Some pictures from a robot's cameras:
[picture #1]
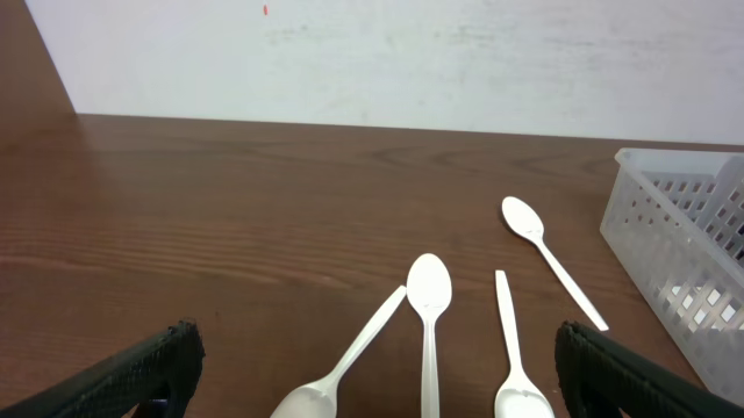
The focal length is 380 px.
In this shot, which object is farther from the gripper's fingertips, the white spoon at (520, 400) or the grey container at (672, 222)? grey container
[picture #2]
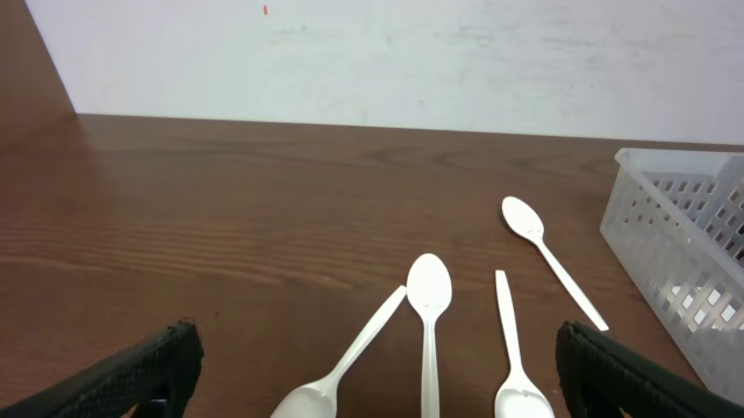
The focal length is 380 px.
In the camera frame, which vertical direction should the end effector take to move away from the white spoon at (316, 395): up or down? up
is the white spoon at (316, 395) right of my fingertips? no
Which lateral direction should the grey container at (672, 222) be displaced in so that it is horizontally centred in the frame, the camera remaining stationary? left
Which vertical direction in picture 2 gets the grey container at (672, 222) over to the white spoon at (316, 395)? down
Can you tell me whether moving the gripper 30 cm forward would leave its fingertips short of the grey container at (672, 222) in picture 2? no
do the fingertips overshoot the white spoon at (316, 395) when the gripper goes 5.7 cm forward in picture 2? no
